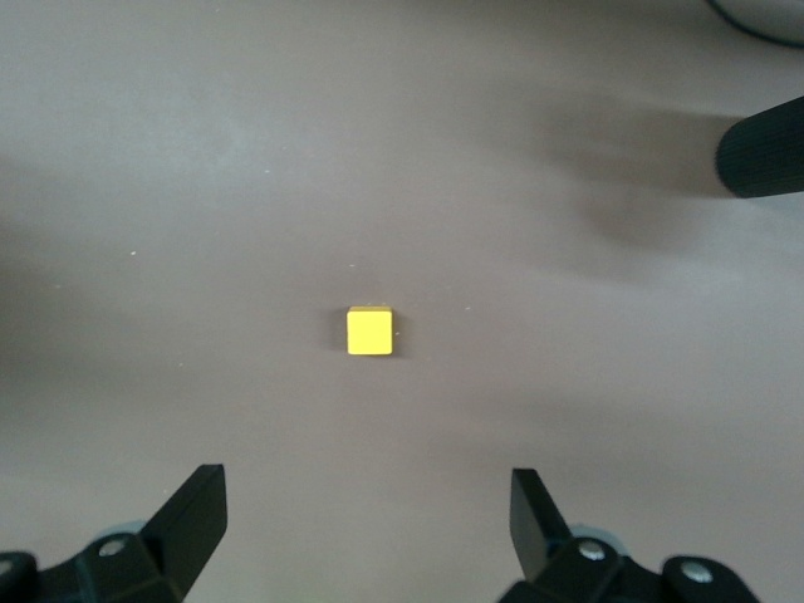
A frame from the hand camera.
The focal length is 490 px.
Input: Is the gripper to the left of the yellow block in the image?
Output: No.
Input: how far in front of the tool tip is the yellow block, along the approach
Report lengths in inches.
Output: 15.4 in.
